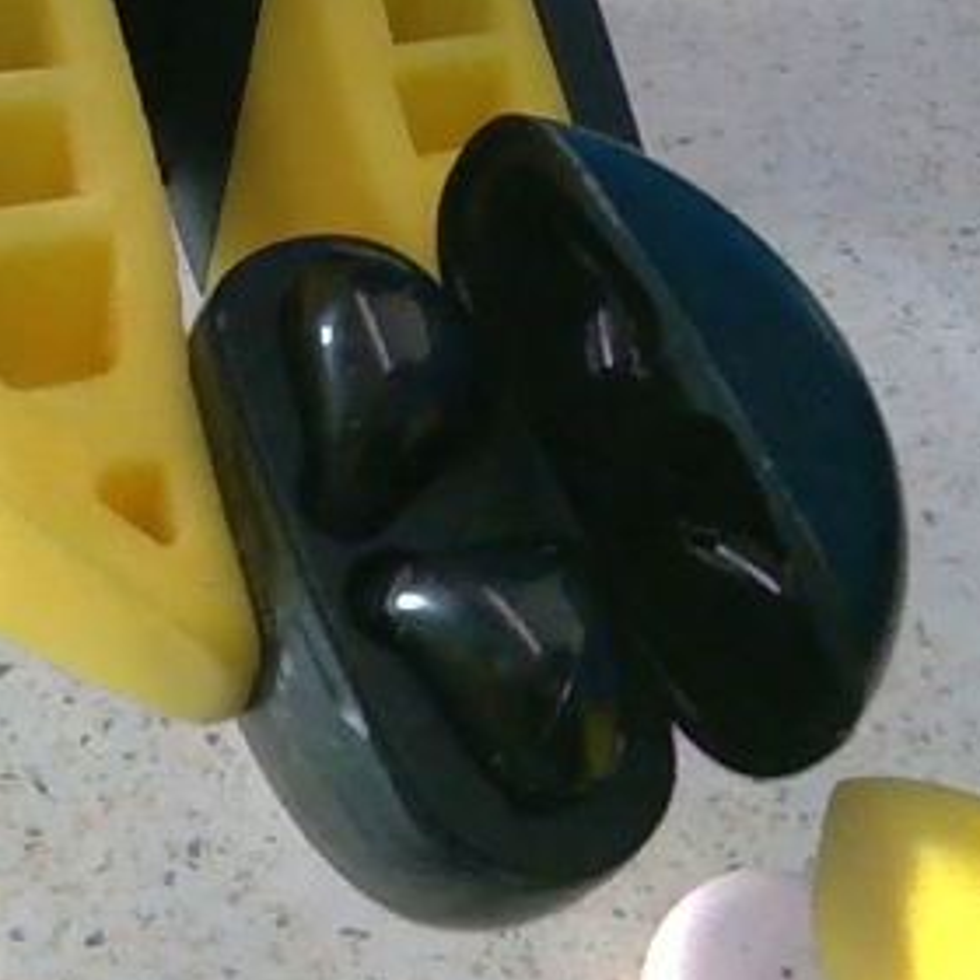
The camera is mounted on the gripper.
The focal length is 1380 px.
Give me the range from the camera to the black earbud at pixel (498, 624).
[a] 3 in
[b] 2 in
a
